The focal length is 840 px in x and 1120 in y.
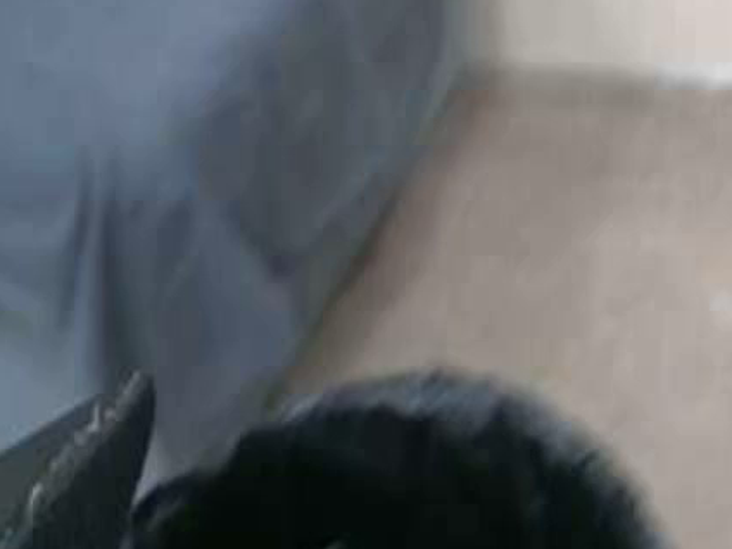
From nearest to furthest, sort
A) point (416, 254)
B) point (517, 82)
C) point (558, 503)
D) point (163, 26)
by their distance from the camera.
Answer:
point (558, 503) < point (163, 26) < point (416, 254) < point (517, 82)

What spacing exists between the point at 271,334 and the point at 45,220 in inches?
6.66

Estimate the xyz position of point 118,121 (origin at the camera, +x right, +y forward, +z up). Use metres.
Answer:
(-0.167, 0.594, 0.076)

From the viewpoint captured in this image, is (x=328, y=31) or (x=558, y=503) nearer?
(x=558, y=503)

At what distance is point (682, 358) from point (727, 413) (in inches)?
2.66

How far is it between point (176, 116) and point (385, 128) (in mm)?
312

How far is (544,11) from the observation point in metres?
1.163

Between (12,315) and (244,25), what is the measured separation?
9.57 inches

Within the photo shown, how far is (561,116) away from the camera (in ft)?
3.598

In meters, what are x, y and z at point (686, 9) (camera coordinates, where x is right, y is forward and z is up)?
(0.410, 1.088, 0.251)

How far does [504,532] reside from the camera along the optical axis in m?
0.387

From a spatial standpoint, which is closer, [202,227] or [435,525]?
[435,525]

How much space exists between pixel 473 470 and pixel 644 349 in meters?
0.440

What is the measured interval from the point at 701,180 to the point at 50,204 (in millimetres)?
691

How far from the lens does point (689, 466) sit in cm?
66.7

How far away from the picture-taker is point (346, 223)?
829 millimetres

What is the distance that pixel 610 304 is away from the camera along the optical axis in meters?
0.825

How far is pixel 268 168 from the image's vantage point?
682 mm

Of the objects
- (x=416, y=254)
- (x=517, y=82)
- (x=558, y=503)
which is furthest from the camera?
(x=517, y=82)

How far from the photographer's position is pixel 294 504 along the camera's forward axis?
39.6 cm

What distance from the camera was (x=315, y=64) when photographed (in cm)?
74.6

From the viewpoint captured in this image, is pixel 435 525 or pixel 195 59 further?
pixel 195 59

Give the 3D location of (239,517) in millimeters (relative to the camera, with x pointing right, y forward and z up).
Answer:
(-57, 382, -83)
